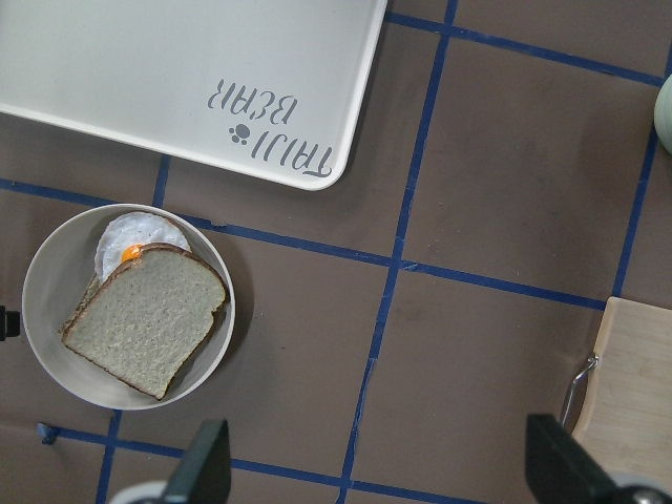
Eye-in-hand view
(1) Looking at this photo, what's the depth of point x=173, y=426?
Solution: Around 503 mm.
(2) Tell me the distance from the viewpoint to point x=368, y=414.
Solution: Approximately 508 mm.
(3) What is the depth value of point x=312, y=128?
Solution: It's roughly 483 mm from the lens.
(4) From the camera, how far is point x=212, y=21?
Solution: Roughly 470 mm from the viewpoint.
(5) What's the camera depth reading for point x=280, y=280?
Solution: The camera is 496 mm from point x=280, y=280.
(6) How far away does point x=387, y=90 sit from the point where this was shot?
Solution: It's about 485 mm away.
